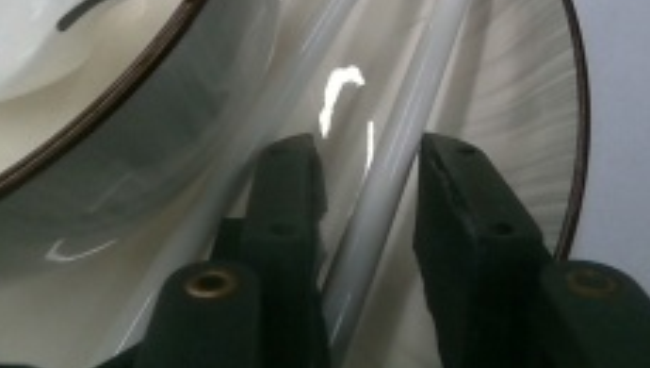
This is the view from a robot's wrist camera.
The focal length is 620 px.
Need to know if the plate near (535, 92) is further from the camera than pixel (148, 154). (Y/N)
Y
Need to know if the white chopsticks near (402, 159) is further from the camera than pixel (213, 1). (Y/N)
Y
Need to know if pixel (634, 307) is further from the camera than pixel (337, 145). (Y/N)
N
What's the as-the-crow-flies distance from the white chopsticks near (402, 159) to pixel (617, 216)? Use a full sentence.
Between the white chopsticks near (402, 159) and pixel (617, 216), the distance is 5.0 cm.
